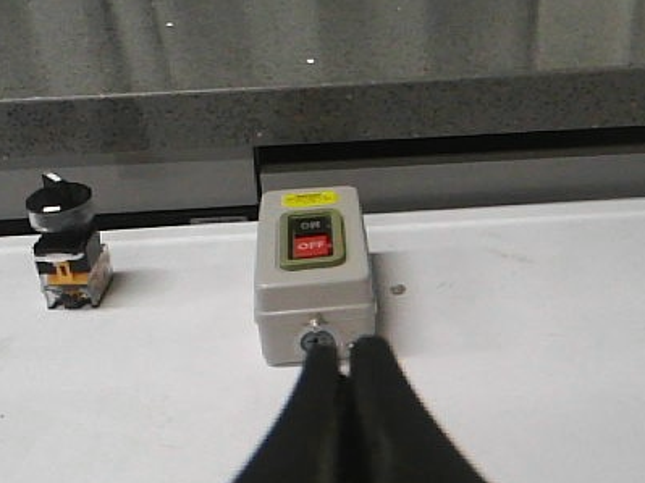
the black-knobbed switch tip-to-tip length: 8cm
measured depth of the grey box: 39cm
Euclidean the black-knobbed switch at (63,241)–the grey box at (314,268): 14cm
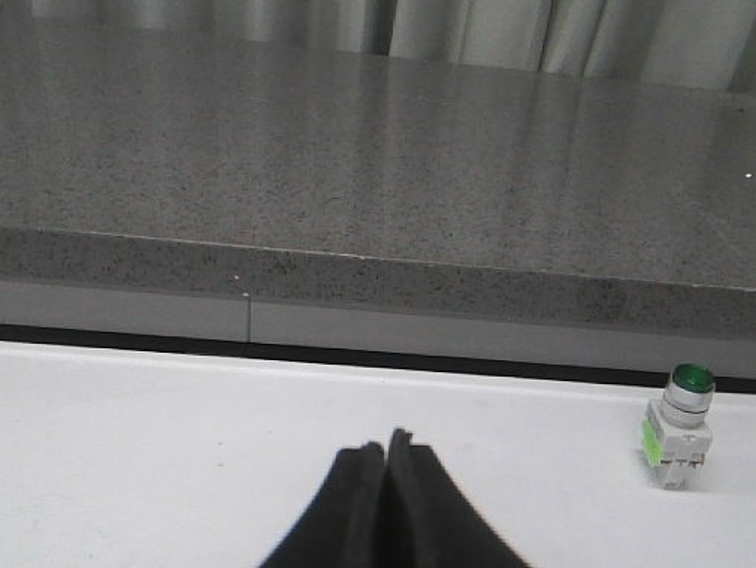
measured depth of the green-capped white push-button switch: 46cm
